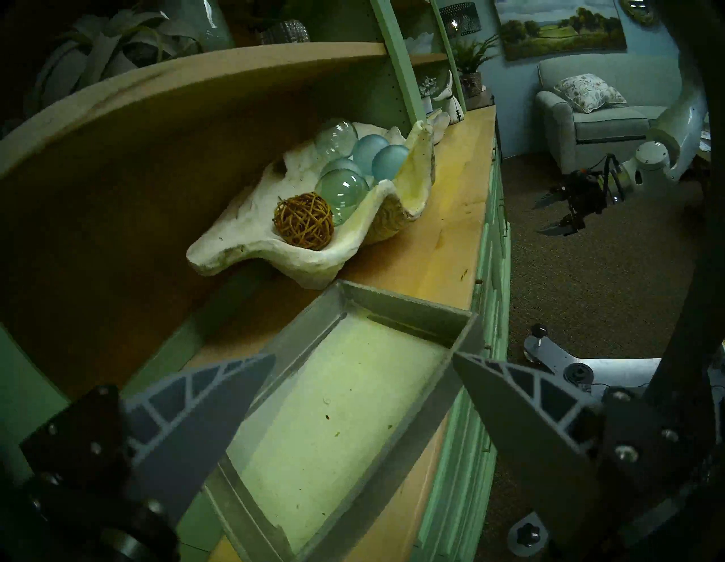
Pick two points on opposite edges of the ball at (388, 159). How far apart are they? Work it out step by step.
True size ~ 7.8 cm
Edge pixels: (376, 180), (398, 144)
Size in the image = sqrt((398 - 376)**2 + (180 - 144)**2) = 42 px
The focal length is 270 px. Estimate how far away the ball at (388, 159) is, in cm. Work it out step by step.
Distance = focal length * true size / size in the image = 270 * 7.8 / 42 = 50.1 cm
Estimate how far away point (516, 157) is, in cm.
260.6
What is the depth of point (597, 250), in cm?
130.9
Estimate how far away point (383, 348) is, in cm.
32.2
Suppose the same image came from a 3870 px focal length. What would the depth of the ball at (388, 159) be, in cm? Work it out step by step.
Distance = focal length * true size / size in the image = 3870 * 7.8 / 42 = 718.7 cm
